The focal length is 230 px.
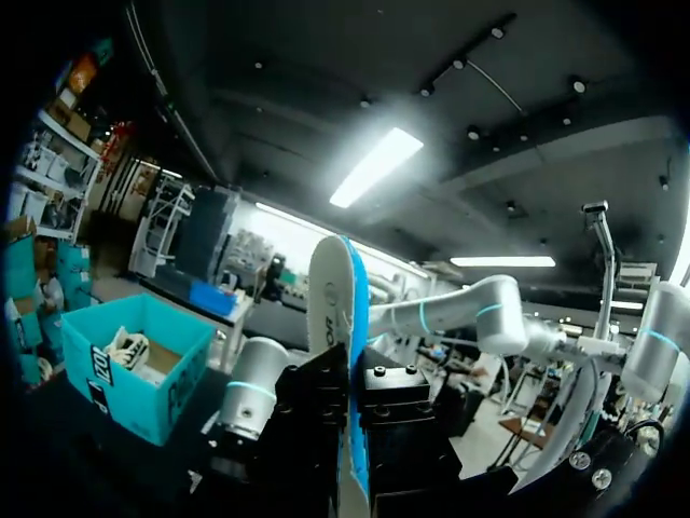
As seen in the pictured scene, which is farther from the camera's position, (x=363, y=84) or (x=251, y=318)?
(x=363, y=84)

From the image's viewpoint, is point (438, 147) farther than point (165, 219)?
No

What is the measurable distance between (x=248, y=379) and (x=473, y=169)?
2.518 metres

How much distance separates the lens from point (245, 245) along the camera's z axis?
4755mm

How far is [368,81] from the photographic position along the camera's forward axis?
1650 mm

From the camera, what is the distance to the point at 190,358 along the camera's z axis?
40.2cm

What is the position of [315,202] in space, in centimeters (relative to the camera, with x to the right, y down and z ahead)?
(-77.0, -135.6, 479.5)

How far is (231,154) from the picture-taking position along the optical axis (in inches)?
148.37

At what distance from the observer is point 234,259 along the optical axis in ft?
15.340

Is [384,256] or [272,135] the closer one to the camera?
[272,135]

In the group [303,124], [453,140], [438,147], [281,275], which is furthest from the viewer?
[281,275]

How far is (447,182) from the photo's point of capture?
2412 mm

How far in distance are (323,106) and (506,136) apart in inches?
77.84

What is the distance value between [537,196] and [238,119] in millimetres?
4321

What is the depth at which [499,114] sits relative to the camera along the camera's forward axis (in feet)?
4.590

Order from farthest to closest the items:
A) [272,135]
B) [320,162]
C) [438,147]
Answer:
[320,162] → [272,135] → [438,147]

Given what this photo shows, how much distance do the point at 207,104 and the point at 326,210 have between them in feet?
10.968

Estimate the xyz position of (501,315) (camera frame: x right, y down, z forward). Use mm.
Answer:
(334, 112, 416)

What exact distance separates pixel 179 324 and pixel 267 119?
3.027 m

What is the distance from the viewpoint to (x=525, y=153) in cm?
140.7

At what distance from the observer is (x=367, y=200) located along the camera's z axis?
400.5 centimetres

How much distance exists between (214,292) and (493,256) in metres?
4.034

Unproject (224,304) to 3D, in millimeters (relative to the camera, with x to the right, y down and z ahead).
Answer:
(-835, 265, 1332)
